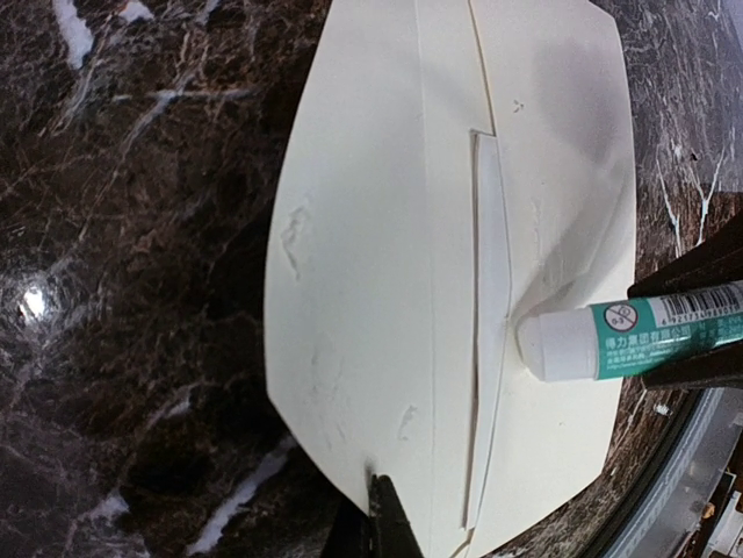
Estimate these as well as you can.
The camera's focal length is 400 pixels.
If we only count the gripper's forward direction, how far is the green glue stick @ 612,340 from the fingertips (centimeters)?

About 1.7 centimeters, forward only.

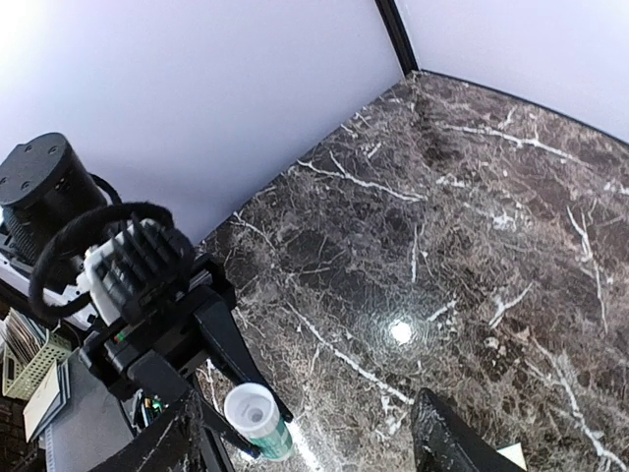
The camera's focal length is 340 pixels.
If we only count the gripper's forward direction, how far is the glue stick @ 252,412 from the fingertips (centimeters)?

About 3.1 centimeters, forward only.

